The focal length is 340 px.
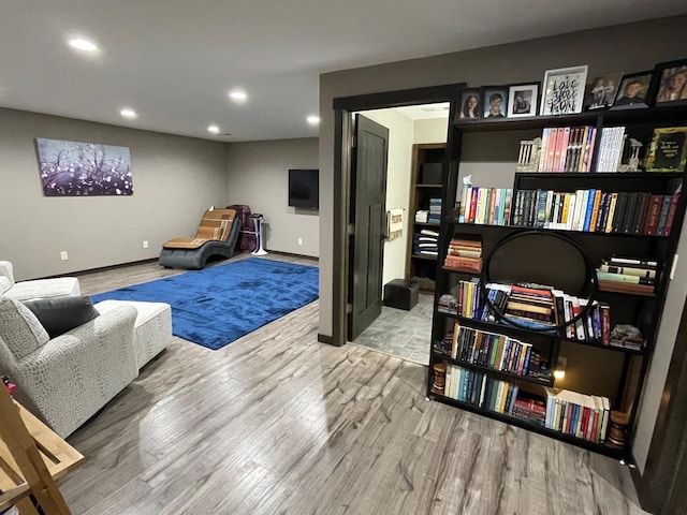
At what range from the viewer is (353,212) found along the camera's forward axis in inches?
113

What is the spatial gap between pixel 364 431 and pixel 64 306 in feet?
6.09

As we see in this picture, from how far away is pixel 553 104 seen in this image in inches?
67.5

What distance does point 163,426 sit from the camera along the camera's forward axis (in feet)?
6.58

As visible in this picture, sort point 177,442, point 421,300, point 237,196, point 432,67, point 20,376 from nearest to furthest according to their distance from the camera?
point 20,376, point 177,442, point 432,67, point 421,300, point 237,196

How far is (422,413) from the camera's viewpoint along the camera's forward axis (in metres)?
2.16

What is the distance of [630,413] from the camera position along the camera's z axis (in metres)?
1.79

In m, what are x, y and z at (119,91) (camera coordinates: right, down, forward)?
(-2.15, -1.59, 3.23)

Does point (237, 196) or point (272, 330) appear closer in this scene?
point (272, 330)

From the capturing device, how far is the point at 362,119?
2.81 meters

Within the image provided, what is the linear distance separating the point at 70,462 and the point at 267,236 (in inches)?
243

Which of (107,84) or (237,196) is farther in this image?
(237,196)

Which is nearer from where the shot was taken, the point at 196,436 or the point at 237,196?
the point at 196,436

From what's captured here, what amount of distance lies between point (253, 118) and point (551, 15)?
12.0ft

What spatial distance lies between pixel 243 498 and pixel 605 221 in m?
2.22

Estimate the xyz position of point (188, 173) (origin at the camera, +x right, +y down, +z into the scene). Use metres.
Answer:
(-2.98, -1.62, 6.48)

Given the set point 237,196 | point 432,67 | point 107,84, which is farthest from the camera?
point 237,196

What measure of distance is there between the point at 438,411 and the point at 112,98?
423 cm

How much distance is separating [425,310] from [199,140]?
17.9 feet

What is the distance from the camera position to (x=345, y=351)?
9.67ft

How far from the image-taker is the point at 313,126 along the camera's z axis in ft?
16.5

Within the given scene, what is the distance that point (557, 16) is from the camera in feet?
5.43

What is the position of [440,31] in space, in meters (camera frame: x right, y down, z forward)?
(0.54, -1.25, 1.86)
